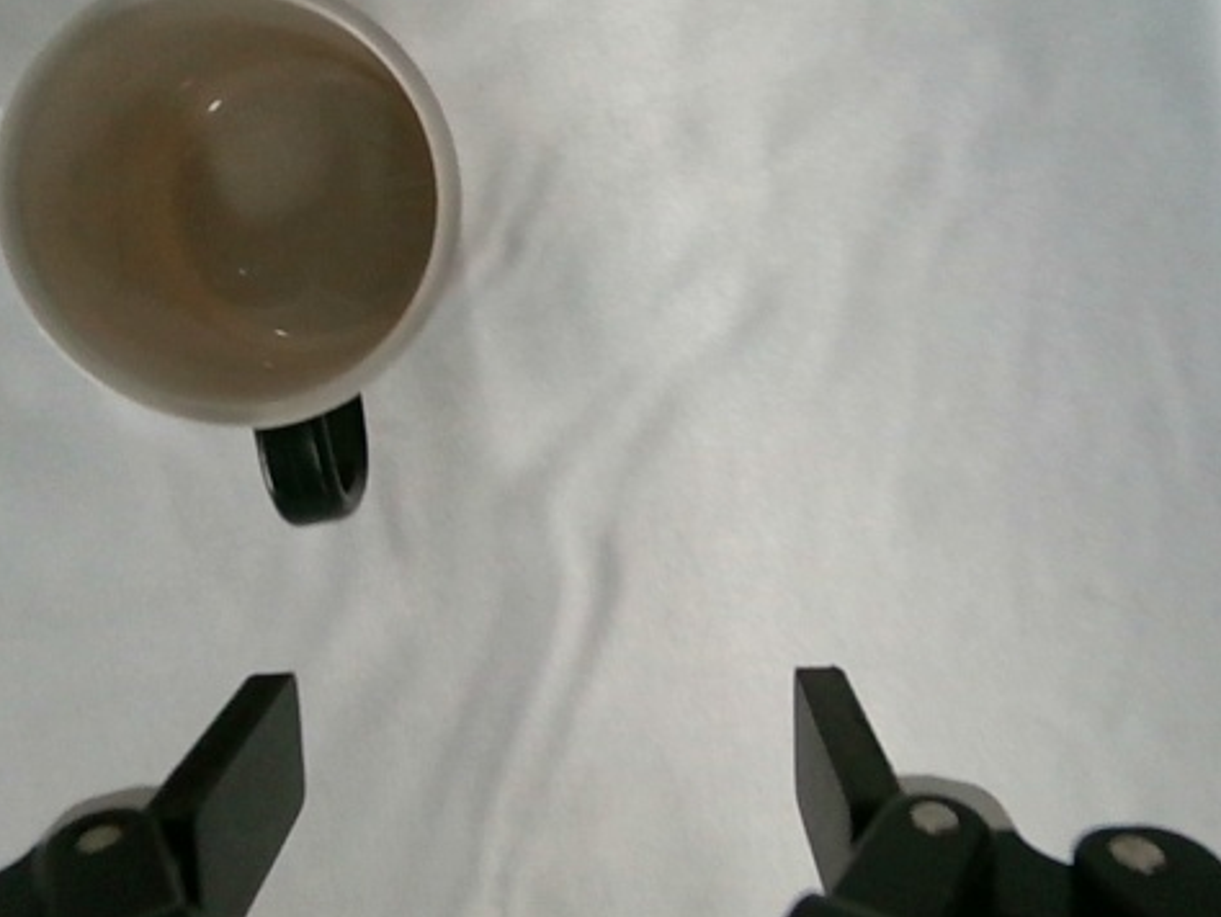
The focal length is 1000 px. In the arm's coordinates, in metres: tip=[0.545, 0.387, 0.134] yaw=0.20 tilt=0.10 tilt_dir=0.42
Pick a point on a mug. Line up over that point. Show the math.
Mug: pixel (227, 194)
Going straight down, the gripper lands at: (529, 490)
Error right in the image ≈ -0.083 m
Error up in the image ≈ 0.088 m
Image right, in the arm's axes = (cos(yaw), sin(yaw)) = (cos(0.20), sin(0.20)) = (0.980, 0.199)
Image up, in the arm's axes = (-sin(yaw), cos(yaw)) = (-0.199, 0.980)
Move = error right × image right + error up × image up = -0.083 × (0.980, 0.199) + 0.088 × (-0.199, 0.980) = (-0.099, 0.070) m
New position = tip + move = (0.545, 0.387) + (-0.099, 0.070) = (0.446, 0.457) m
Length of the move = √((-0.099)² + 0.070²) = 0.121 m
Lined up before moving (within 0.02 m)? 0.121 ≥ 0.02, so no
